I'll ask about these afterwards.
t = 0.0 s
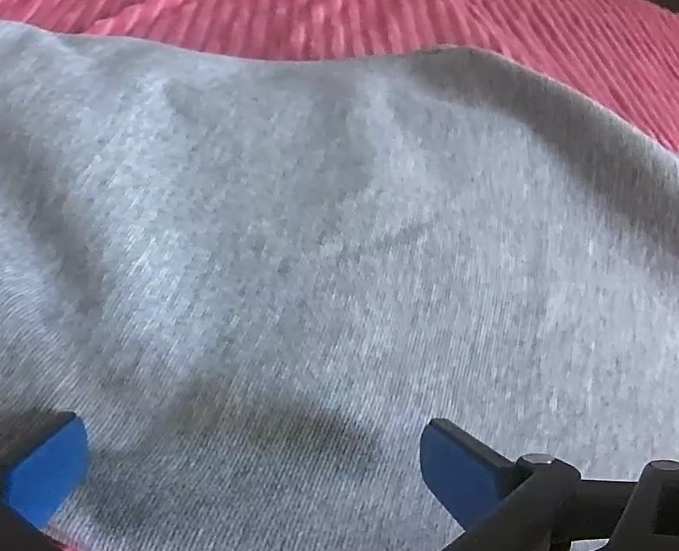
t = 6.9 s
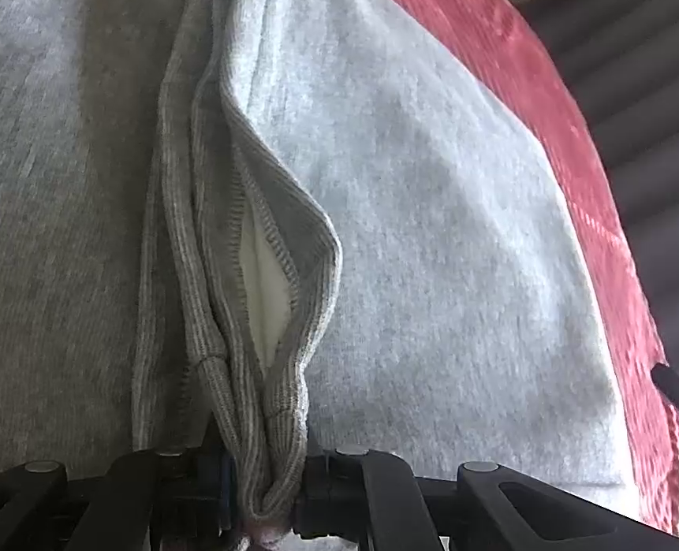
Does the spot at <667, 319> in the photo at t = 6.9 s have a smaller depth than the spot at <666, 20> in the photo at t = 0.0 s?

No

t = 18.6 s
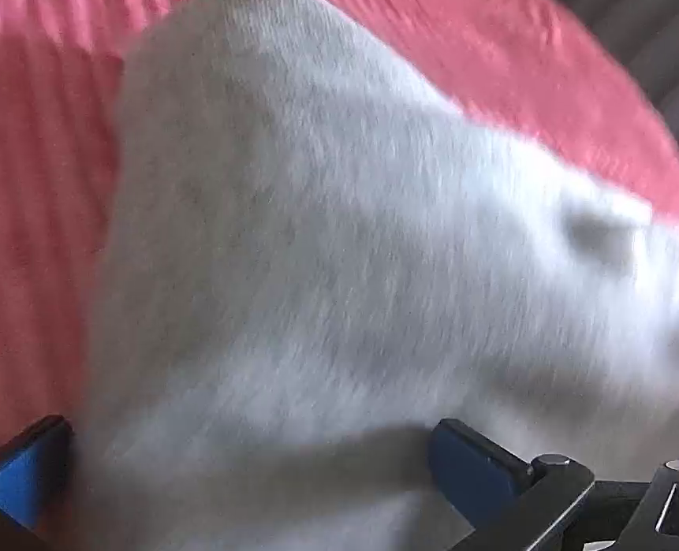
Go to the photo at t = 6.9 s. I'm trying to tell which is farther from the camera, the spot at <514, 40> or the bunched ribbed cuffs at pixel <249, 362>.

The spot at <514, 40>

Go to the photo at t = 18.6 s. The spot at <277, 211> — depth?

0.122 m

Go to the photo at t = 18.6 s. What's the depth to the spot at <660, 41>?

1.191 m

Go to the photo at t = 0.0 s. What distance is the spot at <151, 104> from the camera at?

0.222 m

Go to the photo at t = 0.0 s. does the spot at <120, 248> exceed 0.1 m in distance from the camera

Yes

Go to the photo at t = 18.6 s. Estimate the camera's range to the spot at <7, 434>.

0.113 m

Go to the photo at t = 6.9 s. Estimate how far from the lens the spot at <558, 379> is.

0.274 m

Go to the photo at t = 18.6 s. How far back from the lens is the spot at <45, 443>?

0.103 m

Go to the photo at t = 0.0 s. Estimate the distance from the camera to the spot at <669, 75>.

0.428 m

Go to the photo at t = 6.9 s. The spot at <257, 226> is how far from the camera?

0.136 m

